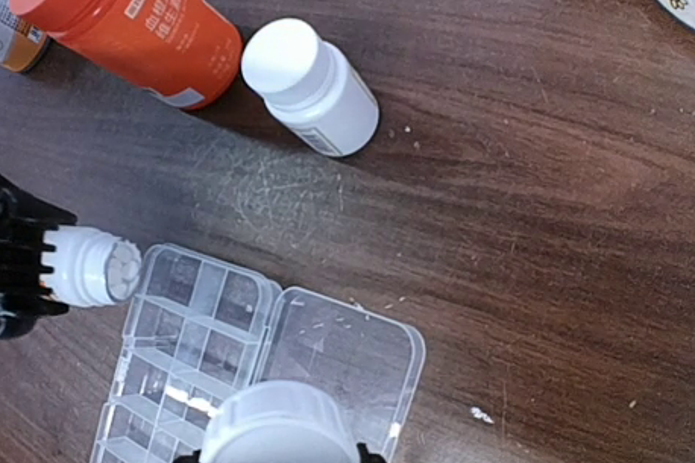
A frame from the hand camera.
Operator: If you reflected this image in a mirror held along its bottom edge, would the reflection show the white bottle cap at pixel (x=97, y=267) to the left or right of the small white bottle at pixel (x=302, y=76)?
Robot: left
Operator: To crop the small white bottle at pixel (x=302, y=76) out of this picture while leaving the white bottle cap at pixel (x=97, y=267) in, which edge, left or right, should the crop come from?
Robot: right
